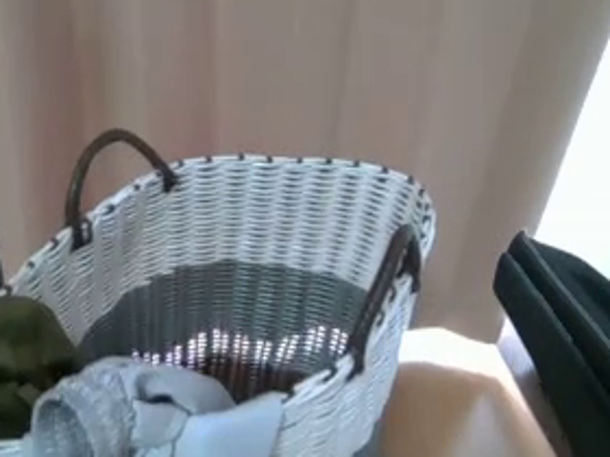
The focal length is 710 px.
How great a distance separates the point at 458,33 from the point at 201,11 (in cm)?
33.1

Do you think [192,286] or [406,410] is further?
[406,410]

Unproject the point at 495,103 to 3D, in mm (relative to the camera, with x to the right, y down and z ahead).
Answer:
(257, -170, 1046)

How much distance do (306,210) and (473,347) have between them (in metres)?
0.48

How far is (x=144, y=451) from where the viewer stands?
43.1 centimetres

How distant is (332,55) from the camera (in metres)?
0.94

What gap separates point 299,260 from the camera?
0.88 meters

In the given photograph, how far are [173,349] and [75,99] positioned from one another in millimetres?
346

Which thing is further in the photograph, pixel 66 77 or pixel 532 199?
pixel 532 199

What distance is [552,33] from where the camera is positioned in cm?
100.2

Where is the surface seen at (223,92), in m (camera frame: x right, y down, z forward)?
(-0.108, -0.176, 0.936)

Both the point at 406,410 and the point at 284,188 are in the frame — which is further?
the point at 406,410

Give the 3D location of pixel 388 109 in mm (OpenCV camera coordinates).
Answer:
(109, -158, 1003)

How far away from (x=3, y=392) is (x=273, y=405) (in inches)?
7.19

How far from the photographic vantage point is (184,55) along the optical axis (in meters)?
0.90

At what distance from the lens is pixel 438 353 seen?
3.889 ft

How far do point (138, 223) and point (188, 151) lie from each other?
0.27 metres

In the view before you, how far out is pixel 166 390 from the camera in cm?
43.6

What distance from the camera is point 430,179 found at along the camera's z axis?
1067 mm

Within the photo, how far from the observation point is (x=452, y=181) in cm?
107.8

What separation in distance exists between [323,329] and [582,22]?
1.700ft
